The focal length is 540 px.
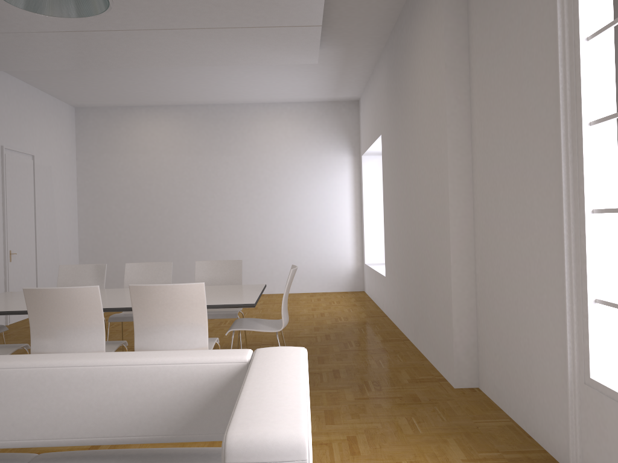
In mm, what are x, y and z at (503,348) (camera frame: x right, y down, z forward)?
(1276, 846, 3519)

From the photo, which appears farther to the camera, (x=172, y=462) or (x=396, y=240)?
(x=396, y=240)

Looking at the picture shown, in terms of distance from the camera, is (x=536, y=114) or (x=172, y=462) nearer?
(x=172, y=462)

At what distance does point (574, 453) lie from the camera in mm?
2573

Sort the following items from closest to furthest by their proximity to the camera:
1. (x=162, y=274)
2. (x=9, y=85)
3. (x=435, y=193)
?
(x=435, y=193), (x=162, y=274), (x=9, y=85)

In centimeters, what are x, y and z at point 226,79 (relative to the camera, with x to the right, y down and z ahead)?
(-127, -215, 817)

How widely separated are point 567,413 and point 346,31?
4.83 metres

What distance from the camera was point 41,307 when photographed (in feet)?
11.0

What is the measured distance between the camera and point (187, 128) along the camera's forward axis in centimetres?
977

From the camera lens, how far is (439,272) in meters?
4.38

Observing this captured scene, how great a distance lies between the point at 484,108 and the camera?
3.75 metres

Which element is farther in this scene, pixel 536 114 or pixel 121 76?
pixel 121 76

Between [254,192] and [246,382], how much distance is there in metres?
8.42

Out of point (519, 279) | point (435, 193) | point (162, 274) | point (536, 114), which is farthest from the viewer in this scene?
point (162, 274)

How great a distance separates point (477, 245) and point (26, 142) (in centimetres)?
690

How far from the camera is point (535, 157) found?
9.69ft

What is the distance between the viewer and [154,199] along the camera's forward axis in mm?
9757

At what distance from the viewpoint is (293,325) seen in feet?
21.9

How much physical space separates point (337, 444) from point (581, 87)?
229 cm

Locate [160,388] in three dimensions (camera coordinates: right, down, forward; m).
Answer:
(-0.47, 0.54, 1.71)

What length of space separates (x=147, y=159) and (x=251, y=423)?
9.19 m

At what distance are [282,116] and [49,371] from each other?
8440mm

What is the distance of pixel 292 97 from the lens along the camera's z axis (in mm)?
9422
